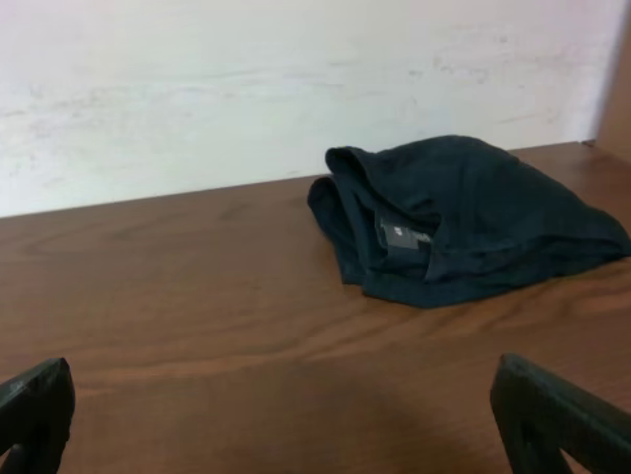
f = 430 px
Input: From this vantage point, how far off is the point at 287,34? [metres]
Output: I'd say 0.530 meters.
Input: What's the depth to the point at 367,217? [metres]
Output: 0.433 meters.
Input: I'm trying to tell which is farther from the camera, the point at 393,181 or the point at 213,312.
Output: The more distant is the point at 393,181.
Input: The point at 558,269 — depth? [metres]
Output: 0.393 meters from the camera.
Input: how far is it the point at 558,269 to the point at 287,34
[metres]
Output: It's about 0.399 meters.
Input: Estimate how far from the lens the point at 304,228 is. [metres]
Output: Its depth is about 0.503 meters.
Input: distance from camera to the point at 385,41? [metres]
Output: Looks like 0.560 meters.
